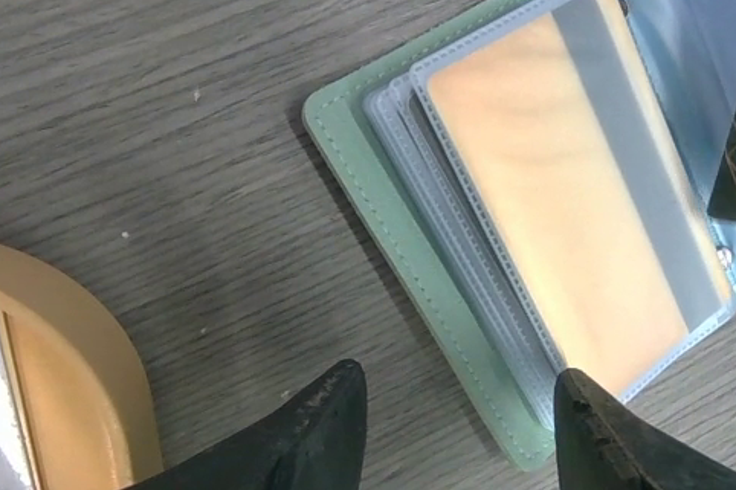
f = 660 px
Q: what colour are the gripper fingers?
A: black
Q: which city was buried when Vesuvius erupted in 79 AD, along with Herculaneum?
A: Pompeii was buried in that eruption.
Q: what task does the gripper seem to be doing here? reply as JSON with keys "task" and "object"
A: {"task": "reaching in to grasp or handle an item on the table", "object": "card holder with clear sleeves"}
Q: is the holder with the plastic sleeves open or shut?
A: It's open, with the clear sleeves showing.
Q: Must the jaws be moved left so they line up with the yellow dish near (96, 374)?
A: Yes.
